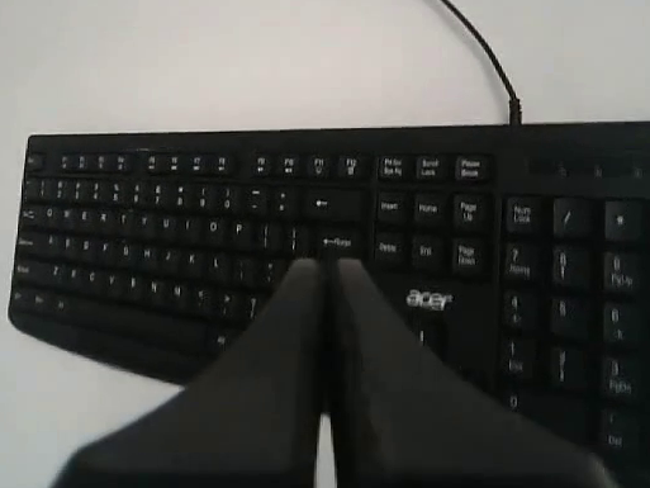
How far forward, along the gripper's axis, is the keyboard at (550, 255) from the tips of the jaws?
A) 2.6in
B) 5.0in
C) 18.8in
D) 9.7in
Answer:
B
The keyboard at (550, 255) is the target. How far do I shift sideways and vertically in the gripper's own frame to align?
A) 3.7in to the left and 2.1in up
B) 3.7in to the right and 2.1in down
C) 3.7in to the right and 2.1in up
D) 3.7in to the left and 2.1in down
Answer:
B
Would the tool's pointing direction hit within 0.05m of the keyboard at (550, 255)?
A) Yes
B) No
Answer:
B
